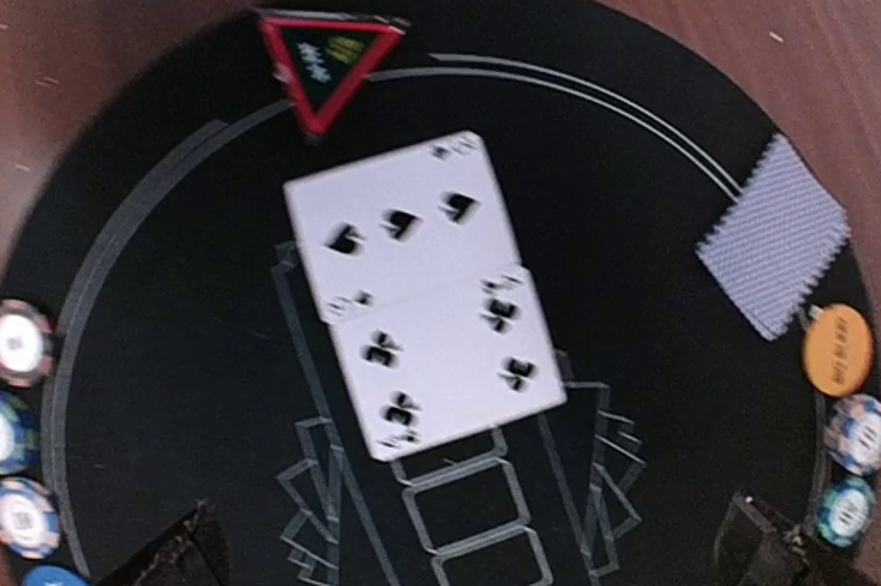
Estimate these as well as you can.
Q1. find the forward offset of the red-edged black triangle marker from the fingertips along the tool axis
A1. 19.3 cm.

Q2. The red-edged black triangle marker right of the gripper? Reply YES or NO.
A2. NO

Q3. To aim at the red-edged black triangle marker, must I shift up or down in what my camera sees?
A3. Up, toward the red-edged black triangle marker.

